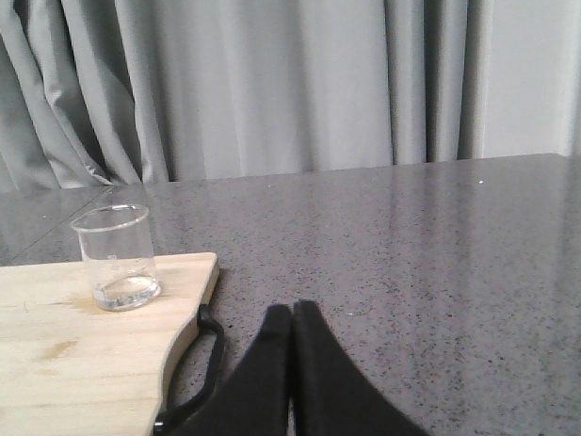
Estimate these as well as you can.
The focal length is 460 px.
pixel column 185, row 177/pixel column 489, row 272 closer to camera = Pixel column 489, row 272.
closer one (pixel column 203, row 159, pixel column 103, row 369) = Pixel column 103, row 369.
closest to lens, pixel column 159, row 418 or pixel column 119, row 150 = Pixel column 159, row 418.
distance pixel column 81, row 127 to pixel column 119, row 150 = 61 mm.
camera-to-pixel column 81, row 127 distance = 683 mm.
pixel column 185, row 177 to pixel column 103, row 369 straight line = 508 mm.
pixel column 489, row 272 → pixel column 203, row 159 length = 495 mm.
